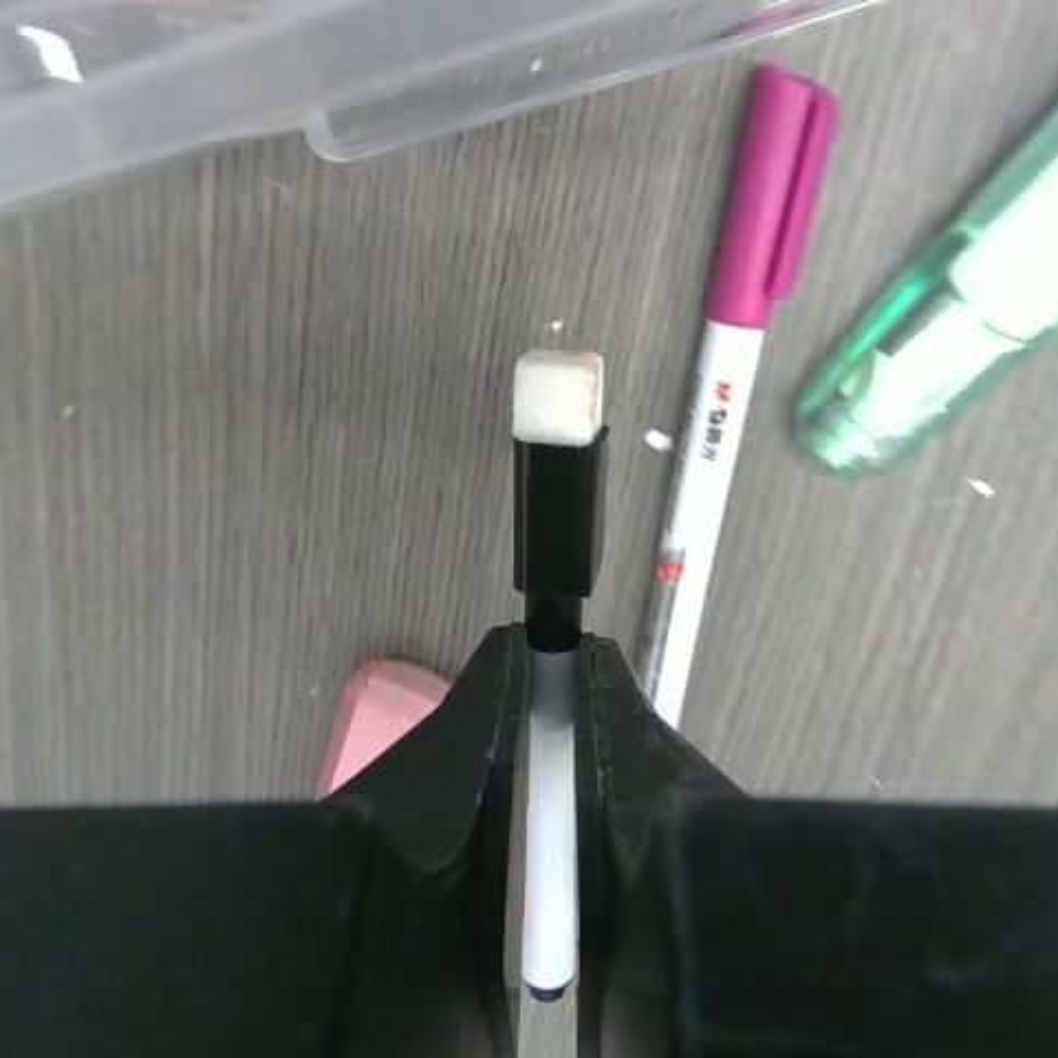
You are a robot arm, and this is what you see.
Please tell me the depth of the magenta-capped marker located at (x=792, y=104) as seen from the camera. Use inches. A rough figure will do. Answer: 6 inches
